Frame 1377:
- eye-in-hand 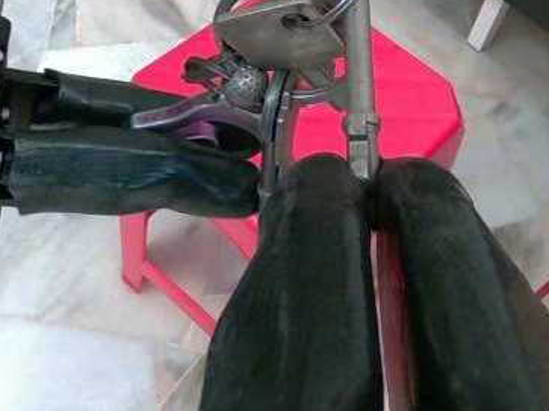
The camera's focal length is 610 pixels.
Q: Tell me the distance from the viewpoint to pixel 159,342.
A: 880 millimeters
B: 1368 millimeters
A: A
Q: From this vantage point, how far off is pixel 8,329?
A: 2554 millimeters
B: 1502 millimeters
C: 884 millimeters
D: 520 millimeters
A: C
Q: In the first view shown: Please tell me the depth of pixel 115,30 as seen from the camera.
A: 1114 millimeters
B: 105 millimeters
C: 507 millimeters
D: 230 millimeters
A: A
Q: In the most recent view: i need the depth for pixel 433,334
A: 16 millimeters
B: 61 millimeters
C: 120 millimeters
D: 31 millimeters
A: B
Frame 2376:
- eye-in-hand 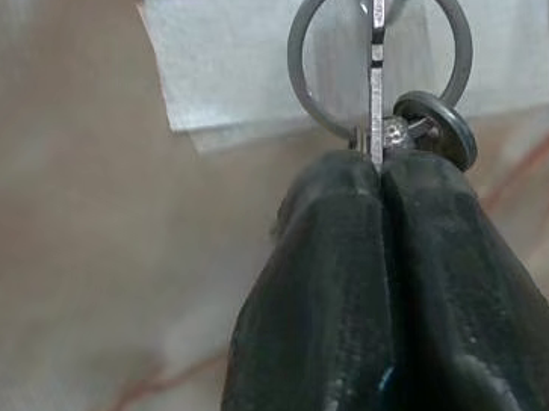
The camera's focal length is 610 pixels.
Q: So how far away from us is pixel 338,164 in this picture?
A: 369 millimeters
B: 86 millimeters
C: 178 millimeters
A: B
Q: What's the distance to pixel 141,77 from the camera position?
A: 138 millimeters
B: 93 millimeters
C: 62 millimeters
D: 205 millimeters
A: A
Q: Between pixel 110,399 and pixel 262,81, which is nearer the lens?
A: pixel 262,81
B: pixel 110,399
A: A
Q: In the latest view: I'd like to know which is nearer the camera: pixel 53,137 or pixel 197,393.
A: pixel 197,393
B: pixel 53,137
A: B
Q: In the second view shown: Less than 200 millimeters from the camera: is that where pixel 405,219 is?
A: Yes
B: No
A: A
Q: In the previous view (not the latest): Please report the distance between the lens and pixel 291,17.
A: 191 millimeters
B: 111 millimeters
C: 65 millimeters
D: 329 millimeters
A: B
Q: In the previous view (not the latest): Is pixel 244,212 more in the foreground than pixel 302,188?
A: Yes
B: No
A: B
